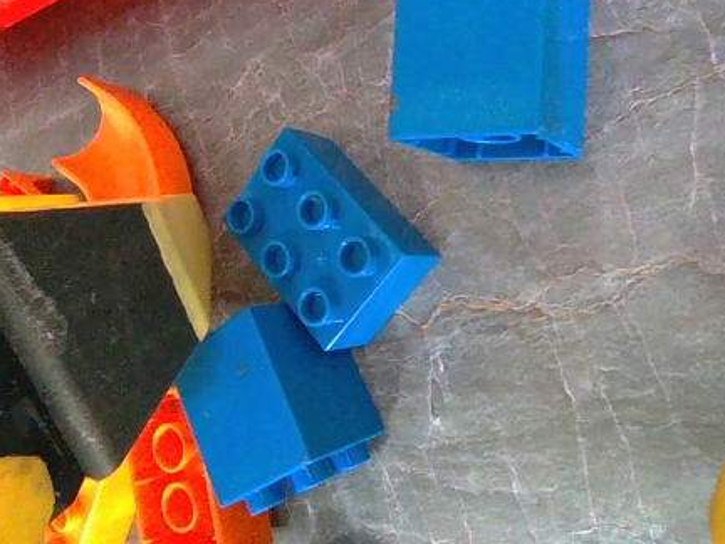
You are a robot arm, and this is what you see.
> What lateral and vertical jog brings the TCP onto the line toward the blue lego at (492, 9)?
Right by 0.021 metres and up by 0.058 metres
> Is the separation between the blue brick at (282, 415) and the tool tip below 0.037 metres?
No
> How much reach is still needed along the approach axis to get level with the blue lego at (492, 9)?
0.061 metres
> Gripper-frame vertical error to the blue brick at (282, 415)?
Down by 0.026 metres
